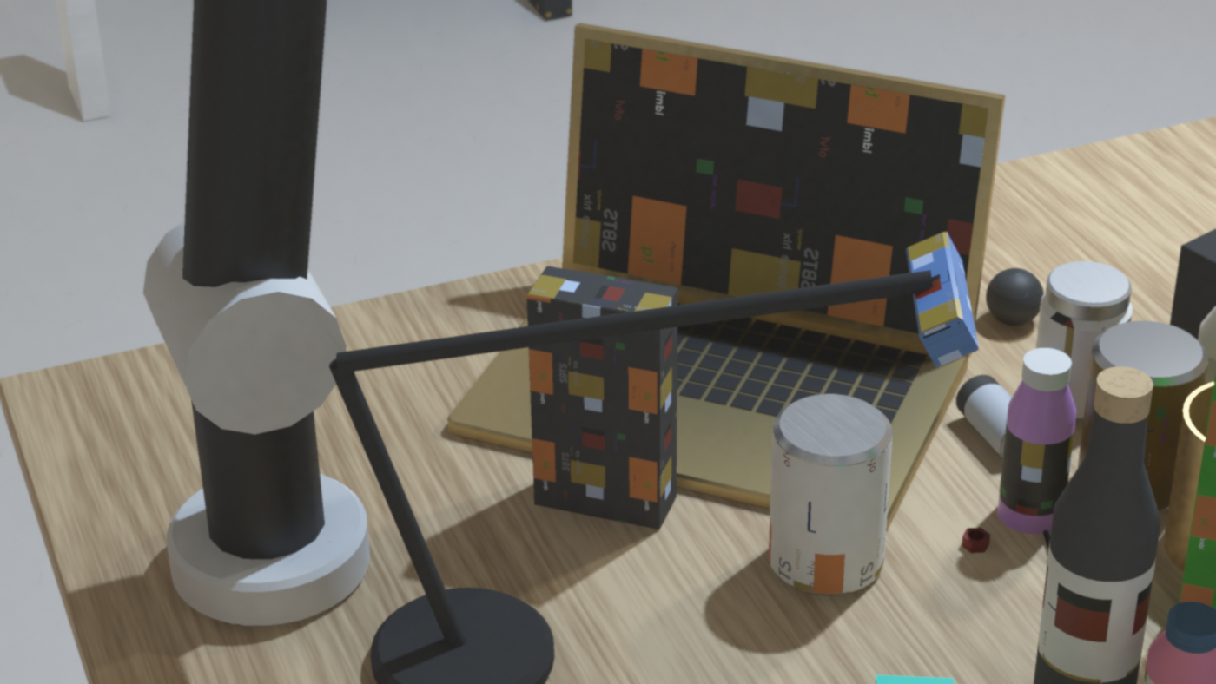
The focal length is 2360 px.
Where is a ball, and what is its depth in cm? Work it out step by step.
Pixel: (1014, 296)
Endpoints: (1014, 268), (1014, 325)
Apparent span = 325 - 268 = 57 px
Actual span ≈ 4.1 cm
Distance = focal length × actual span / apparent span = 2360 × 4.1 / 57 = 169.8 cm
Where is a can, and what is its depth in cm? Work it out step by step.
Pixel: (829, 494)
Endpoints: (826, 595), (833, 394)
Apparent span = √((833 - 826)² + (595 - 394)²) = 201 px
Actual span ≈ 12.7 cm
Distance = focal length × actual span / apparent span = 2360 × 12.7 / 201 = 149.1 cm
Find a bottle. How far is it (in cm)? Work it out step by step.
Pixel: (1102, 547)
Endpoints: (1052, 521), (1159, 534)
Apparent span = √((1159 - 1052)² + (534 - 521)²) = 108 px
Actual span ≈ 5.9 cm
Distance = focal length × actual span / apparent span = 2360 × 5.9 / 108 = 128.9 cm
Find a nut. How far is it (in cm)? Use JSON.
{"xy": [975, 540], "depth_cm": 153.0}
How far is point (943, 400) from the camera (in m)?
1.655
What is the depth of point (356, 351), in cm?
132.3
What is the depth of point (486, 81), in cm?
388.5
